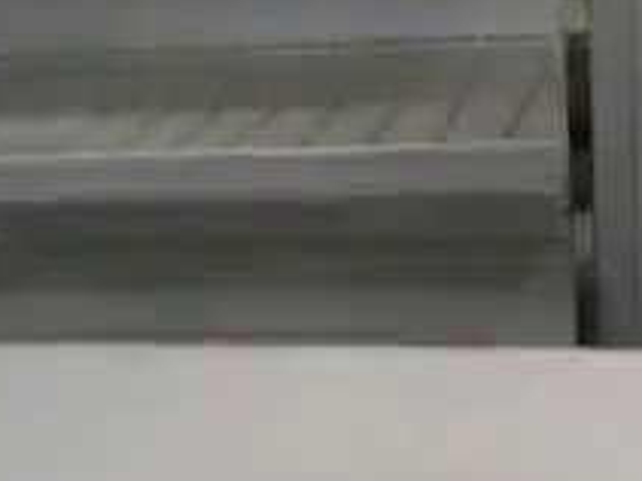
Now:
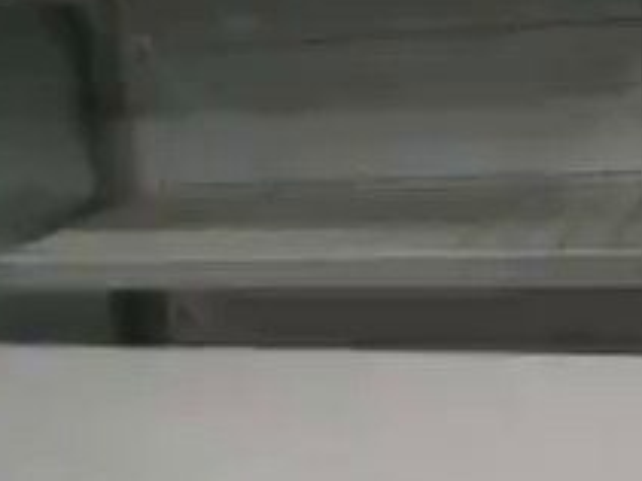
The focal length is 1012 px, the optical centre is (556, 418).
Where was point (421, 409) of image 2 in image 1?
[196, 475]
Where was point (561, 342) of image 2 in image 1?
[447, 253]
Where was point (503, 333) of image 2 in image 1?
[375, 243]
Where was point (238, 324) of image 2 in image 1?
[35, 239]
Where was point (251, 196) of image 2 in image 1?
[29, 71]
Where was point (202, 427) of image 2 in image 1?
out of view
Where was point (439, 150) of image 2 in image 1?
[278, 7]
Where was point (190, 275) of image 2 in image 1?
out of view
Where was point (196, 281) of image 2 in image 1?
out of view
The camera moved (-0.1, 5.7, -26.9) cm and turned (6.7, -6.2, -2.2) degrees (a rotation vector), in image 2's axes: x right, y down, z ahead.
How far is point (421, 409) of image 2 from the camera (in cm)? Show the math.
In image 1: (196, 475)
Lens distortion: small
Without the rotation = (196, 475) rotated by (-6.7, 6.2, 2.2) degrees = (308, 580)
Disparity in y = 580 − 409 = 171 px
Pixels from centre = 580 − 418 = 162 px
Depth = (focal length × move down − pixels from centre × move ahead) / disparity = (1012 × 5.7 − 162 × (-26.9)) / 171 = (5768.4 − (-4357.8)) / 171 = 10126.2 / 171 = 59.2 cm
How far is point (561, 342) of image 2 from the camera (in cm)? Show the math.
In image 1: (447, 253)
Lens distortion: small
Without the rotation = (447, 253) rotated by (-6.7, 6.2, 2.2) degrees = (562, 372)
Disparity in y = 372 − 342 = 30 px
Pixels from centre = 372 − 418 = -46 px
Depth = (focal length × move down − pixels from centre × move ahead) / disparity = (1012 × 5.7 − (-46) × (-26.9)) / 30 = (5768.4 − 1237.4) / 30 = 4531 / 30 = 151.0 cm
